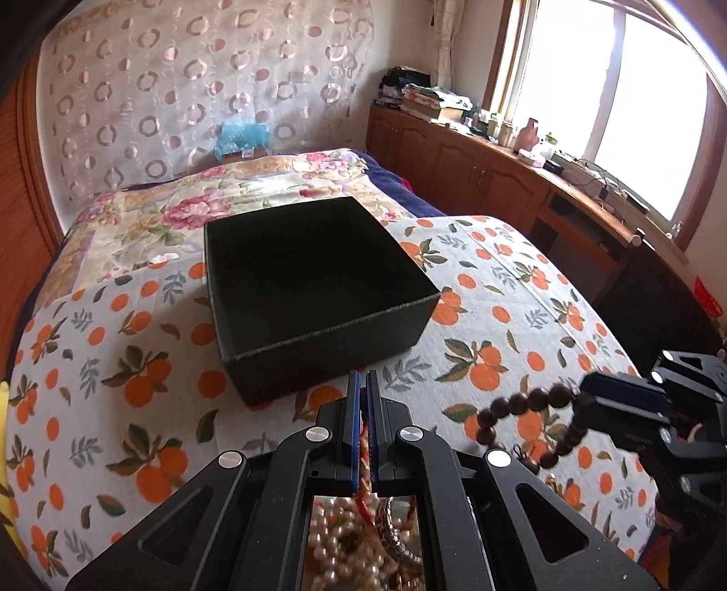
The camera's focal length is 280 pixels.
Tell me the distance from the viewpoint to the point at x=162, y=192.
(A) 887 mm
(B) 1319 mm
(A)
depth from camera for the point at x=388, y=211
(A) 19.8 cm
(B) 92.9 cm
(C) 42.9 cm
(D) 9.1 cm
(B)
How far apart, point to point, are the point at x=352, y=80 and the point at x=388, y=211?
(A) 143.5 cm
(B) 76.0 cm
(A)
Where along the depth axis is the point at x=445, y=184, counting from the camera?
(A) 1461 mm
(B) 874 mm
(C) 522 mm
(A)
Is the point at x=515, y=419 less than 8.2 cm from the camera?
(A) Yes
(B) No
(B)
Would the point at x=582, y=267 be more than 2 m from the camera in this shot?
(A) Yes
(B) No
(B)
